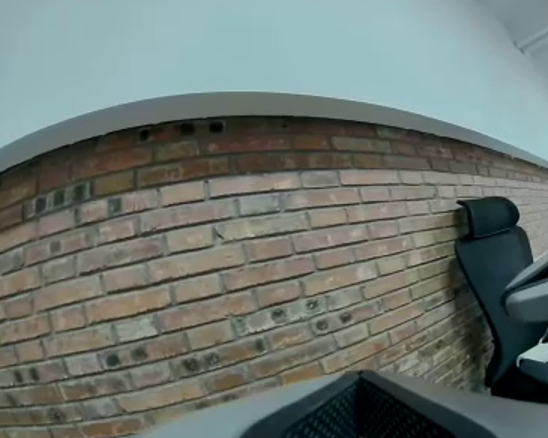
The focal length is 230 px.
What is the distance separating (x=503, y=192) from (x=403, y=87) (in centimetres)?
90.7

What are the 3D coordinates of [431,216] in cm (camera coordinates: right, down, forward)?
(56.9, -3.0, 70.3)

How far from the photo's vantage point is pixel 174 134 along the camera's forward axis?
621 mm

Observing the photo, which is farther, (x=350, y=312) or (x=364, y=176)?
(x=364, y=176)

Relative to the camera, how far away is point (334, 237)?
24.68 inches

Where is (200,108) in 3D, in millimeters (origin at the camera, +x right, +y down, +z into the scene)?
(-182, -262, 552)

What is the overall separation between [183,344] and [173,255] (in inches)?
8.40

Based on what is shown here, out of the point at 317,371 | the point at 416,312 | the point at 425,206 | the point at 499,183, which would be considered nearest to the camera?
the point at 317,371

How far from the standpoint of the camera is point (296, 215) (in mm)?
625

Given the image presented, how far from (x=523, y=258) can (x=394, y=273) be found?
634 mm

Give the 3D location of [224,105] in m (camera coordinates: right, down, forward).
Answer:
(-0.126, -0.269, 0.554)

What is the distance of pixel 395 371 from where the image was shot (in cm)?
55.6

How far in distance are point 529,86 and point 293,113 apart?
1.867m

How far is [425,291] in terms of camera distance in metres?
0.635

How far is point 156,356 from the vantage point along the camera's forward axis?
0.498 m

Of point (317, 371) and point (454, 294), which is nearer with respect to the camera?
point (317, 371)

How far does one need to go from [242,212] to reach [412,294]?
0.595 meters

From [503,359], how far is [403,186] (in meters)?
0.723

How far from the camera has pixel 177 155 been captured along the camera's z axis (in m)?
0.612

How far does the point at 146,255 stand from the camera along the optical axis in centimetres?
55.0

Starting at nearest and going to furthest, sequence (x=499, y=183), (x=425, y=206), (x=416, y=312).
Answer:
(x=416, y=312), (x=425, y=206), (x=499, y=183)

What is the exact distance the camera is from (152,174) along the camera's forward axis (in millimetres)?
593

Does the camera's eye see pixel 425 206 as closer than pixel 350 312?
No
